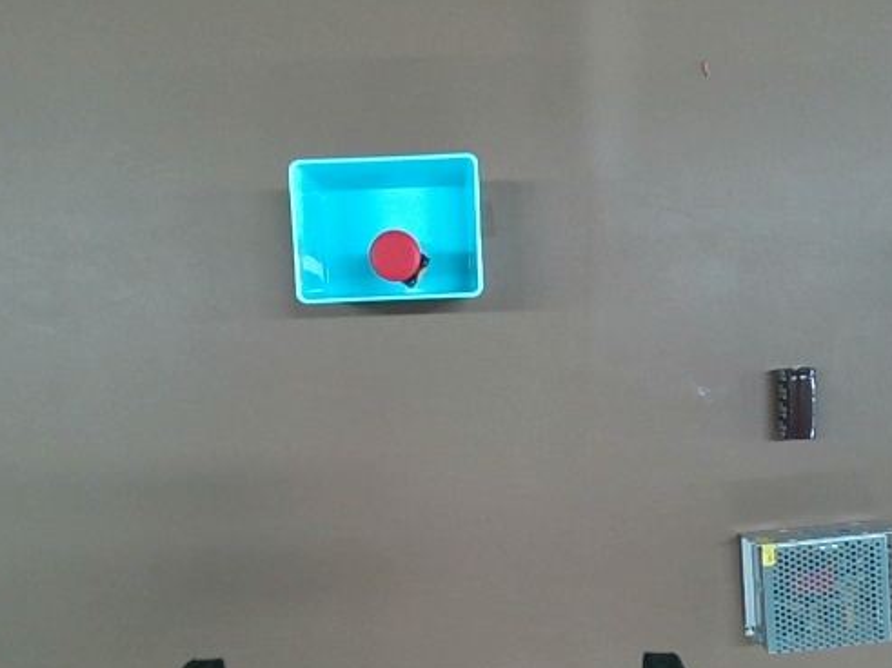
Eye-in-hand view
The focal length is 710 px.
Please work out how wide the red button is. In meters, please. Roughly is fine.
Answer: 0.04
